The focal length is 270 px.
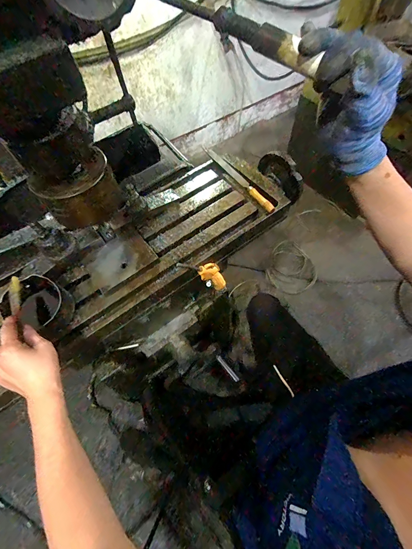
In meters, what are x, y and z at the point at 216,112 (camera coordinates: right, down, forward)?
(0.072, -1.149, 1.926)

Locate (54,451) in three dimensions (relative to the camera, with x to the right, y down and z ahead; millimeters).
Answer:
(-175, 205, 314)

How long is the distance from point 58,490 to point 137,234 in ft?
1.41

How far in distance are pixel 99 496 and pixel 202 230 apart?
473 millimetres

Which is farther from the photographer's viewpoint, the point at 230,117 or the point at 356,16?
the point at 230,117

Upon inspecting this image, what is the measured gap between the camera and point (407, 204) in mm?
327

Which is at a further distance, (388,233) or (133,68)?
(133,68)

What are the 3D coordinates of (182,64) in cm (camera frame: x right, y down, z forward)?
(-13.0, -119.1, 153.2)

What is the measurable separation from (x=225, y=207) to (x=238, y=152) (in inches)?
76.55

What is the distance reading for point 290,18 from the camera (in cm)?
159.9

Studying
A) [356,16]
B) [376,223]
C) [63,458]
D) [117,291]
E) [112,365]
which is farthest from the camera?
[356,16]

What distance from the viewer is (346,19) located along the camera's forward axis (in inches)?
52.11

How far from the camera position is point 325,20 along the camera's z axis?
5.389ft

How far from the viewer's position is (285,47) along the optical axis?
0.27 m

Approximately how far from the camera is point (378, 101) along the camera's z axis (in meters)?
0.23

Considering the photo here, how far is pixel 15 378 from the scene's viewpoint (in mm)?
366

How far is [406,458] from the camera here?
0.622ft

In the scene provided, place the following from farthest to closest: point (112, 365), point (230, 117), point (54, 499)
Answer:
1. point (230, 117)
2. point (112, 365)
3. point (54, 499)

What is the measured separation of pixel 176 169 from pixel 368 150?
0.49m

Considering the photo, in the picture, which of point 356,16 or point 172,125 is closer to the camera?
point 356,16

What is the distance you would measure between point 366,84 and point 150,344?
601 millimetres

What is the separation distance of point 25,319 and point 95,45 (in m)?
1.35

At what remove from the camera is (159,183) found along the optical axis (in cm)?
66.1
